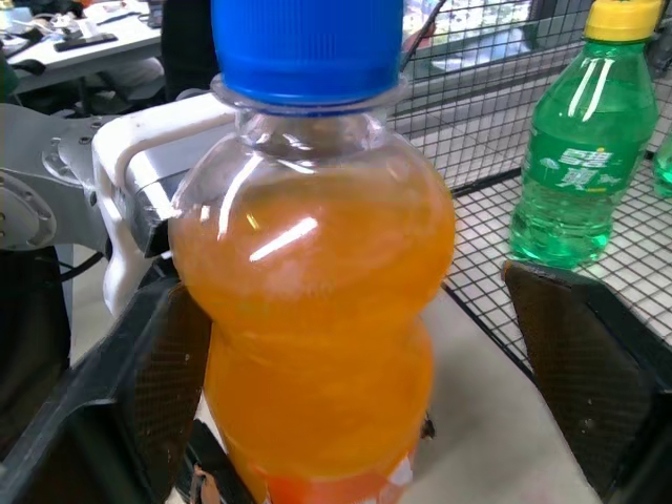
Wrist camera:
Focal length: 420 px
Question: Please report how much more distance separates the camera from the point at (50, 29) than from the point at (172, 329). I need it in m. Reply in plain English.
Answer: Along the viewing axis, the point at (50, 29) lies beyond the point at (172, 329) by 1.152 meters.

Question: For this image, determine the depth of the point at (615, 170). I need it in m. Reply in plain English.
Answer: In this image, the depth of the point at (615, 170) is roughly 0.227 meters.

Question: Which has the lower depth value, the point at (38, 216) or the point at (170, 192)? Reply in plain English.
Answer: The nearer to the camera, of the point at (38, 216) and the point at (170, 192), is the point at (170, 192).

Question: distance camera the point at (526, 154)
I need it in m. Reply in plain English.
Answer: In camera coordinates, the point at (526, 154) has a depth of 0.261 meters.

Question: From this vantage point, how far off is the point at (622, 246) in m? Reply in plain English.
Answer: The z-distance from the camera to the point at (622, 246) is 0.300 meters.

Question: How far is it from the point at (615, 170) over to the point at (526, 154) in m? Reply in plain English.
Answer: The distance separating the point at (615, 170) and the point at (526, 154) is roughly 0.051 meters.

